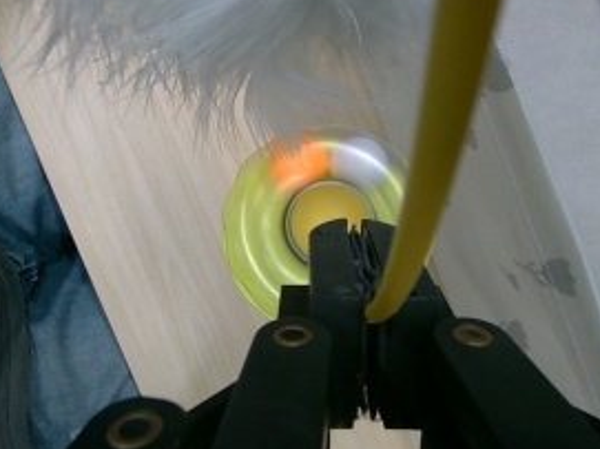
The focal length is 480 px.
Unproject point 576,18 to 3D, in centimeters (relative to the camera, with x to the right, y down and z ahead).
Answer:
(23.1, -17.2, 39.5)

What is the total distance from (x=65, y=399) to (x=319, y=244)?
0.384 metres

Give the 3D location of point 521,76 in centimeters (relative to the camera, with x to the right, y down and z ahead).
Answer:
(18.4, -12.3, 39.4)

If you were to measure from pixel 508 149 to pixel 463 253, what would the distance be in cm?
10.9

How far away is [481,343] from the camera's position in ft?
0.231

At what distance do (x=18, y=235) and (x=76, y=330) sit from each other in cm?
10.0

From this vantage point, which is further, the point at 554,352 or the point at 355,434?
the point at 355,434

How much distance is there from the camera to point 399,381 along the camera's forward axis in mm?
82

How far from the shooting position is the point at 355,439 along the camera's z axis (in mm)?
391

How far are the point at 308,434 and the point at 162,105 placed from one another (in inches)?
14.74

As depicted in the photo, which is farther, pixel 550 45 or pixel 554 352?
pixel 550 45

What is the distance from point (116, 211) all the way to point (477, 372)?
14.54 inches

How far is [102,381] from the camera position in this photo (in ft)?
1.356

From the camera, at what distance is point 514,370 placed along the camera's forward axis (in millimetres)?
64

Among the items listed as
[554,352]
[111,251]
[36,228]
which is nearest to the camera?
[554,352]

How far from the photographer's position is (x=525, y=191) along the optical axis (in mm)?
214

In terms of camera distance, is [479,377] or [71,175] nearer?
[479,377]

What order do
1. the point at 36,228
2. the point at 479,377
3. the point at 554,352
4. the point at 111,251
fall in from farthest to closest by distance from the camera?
the point at 36,228, the point at 111,251, the point at 554,352, the point at 479,377

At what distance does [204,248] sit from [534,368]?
1.129 feet

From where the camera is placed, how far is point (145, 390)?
38.9cm

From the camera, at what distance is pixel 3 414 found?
0.396 metres

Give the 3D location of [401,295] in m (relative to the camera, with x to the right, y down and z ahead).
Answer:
(0.017, 0.012, 0.079)

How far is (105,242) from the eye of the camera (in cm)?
38.9
